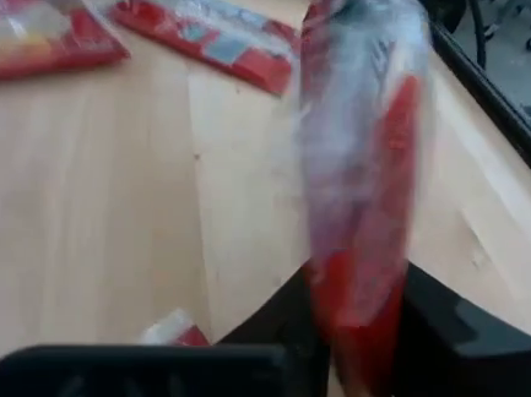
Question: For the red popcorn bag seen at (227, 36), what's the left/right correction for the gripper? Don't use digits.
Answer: Left three inches

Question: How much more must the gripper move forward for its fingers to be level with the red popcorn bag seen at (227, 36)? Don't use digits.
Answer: Ten inches

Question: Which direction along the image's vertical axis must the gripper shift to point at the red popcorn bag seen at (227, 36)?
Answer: Up

